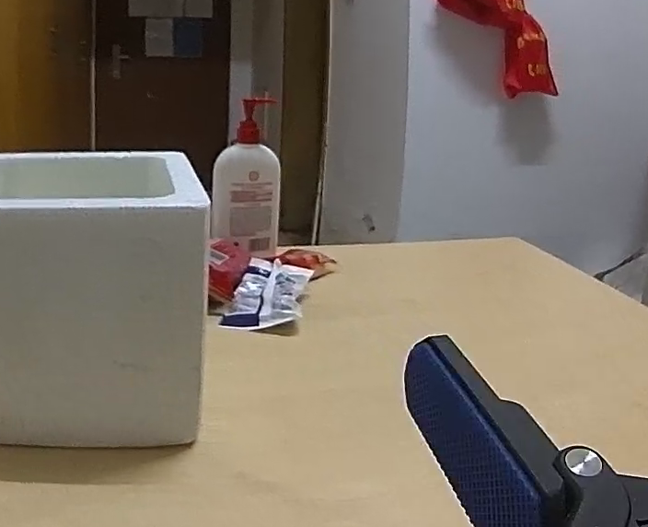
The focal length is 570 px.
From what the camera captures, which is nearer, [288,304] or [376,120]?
[288,304]

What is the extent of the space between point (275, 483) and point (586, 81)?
2218 millimetres

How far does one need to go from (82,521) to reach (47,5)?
227.6 cm

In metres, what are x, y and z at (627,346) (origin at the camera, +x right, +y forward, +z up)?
(0.323, 0.531, -0.096)

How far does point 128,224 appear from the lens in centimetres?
28.8

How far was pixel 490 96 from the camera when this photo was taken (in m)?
1.933

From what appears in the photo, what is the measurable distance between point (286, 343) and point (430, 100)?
60.58 inches

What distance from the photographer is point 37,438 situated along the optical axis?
0.316 m

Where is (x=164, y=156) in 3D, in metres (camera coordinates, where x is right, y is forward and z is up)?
(-0.127, 0.435, 0.085)

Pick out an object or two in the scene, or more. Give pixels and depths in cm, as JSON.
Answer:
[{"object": "white foam box", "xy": [63, 298], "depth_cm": 29.0}, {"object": "wooden table", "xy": [302, 472], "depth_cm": 34.2}]

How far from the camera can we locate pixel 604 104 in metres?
2.122

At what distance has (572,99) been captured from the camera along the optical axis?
2057 millimetres

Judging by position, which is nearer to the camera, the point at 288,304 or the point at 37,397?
the point at 37,397

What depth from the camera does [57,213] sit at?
27.4 centimetres

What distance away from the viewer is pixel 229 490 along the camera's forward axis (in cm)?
31.7

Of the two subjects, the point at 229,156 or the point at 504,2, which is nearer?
the point at 229,156

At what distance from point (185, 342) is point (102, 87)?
4123mm

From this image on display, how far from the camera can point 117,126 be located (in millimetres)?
4017
